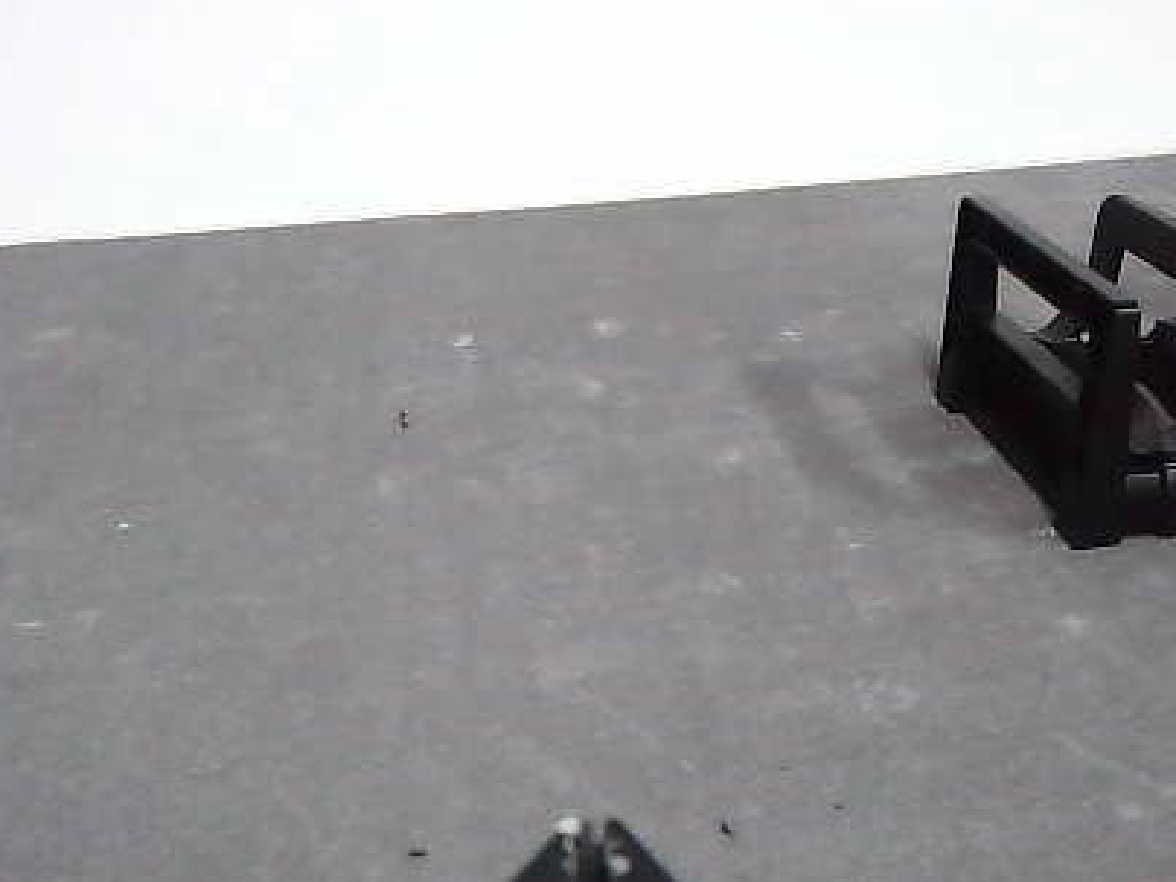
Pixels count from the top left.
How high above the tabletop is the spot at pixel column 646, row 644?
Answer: 0.0 in
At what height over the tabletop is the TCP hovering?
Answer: 4.7 in
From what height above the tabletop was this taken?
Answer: 8.4 in
